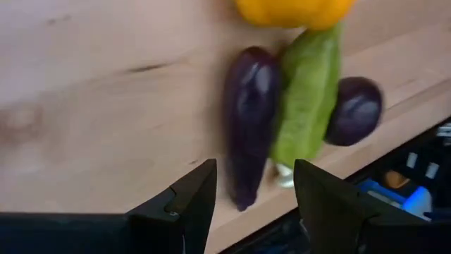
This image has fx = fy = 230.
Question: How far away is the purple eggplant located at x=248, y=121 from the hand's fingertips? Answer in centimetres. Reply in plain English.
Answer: From the fingertips, the distance to the purple eggplant located at x=248, y=121 comes to 6.4 cm.

